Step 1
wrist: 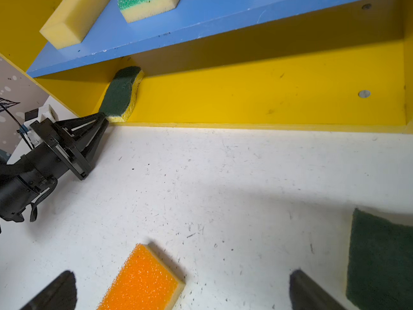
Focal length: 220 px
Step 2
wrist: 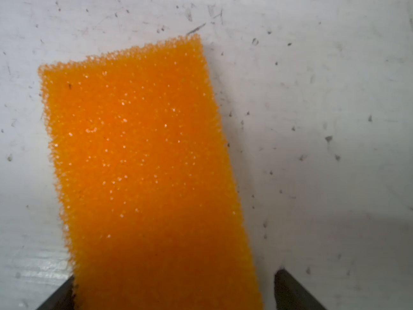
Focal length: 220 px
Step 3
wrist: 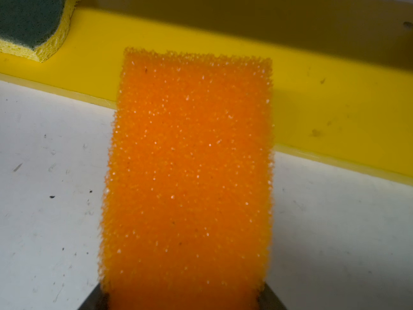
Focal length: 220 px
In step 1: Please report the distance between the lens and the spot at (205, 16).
Looks like 17.5 centimeters.
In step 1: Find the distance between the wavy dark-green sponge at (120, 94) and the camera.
I'd say 38.6 centimeters.
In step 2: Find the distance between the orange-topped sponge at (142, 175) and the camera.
About 8.3 centimeters from the camera.
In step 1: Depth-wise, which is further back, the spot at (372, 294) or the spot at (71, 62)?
The spot at (71, 62) is more distant.
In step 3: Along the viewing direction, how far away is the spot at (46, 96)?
Maybe 19.1 centimeters.
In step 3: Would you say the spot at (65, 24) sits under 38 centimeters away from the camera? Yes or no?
yes
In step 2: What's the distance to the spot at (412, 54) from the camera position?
The spot at (412, 54) sits about 13.0 centimeters away.
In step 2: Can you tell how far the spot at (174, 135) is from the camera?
I'd estimate 8.8 centimeters.
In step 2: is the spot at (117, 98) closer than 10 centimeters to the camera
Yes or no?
yes
